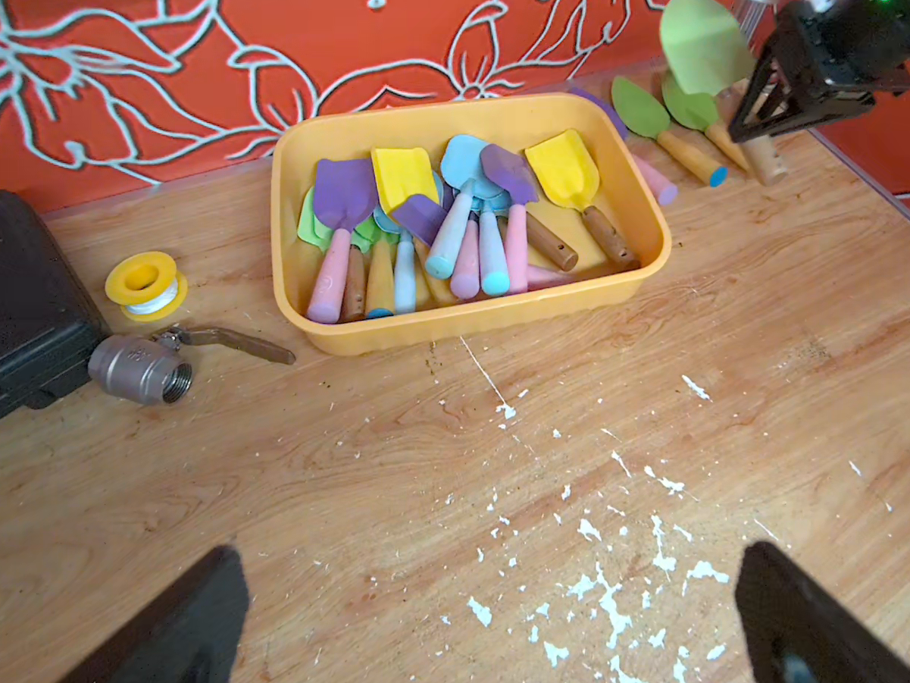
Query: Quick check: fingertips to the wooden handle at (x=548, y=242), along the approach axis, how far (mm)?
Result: 411 millimeters
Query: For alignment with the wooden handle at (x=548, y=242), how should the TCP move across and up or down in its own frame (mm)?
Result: right: 61 millimeters, down: 113 millimeters
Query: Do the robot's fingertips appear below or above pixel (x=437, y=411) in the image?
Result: below
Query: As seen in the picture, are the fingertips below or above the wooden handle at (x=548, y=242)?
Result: below
